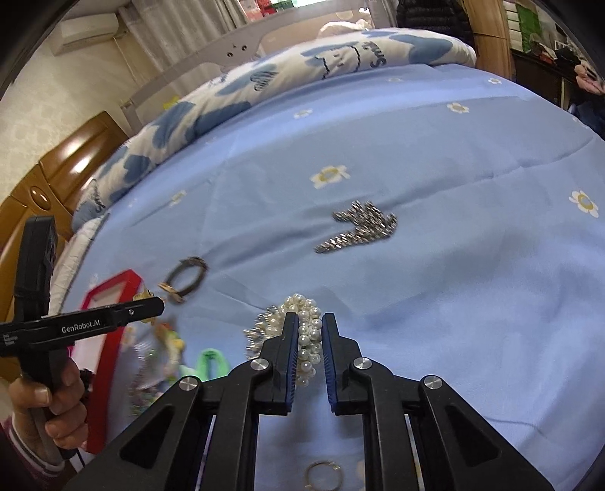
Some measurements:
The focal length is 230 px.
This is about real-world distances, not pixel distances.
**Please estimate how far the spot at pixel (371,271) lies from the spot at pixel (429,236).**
Roughly 6.0 centimetres

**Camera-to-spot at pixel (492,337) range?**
Roughly 10.6 centimetres

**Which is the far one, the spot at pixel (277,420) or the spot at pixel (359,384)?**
The spot at pixel (277,420)

